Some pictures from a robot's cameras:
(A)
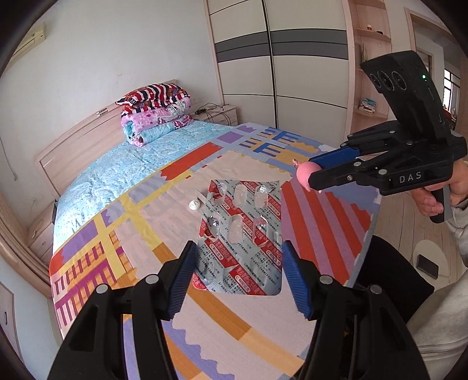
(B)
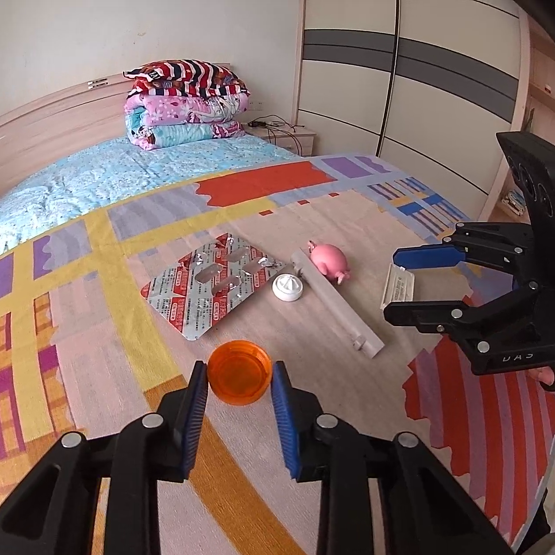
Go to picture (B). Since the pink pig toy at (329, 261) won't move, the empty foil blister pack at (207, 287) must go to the right in the image to meet it.
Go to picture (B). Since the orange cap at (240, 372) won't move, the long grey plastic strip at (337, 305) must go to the left in the image to meet it.
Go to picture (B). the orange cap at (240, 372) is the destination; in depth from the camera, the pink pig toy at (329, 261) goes closer
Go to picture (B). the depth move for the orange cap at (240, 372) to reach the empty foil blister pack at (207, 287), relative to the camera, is farther
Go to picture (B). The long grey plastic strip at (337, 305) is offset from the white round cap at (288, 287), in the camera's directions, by 3 centimetres right, 1 centimetre down and 1 centimetre back.
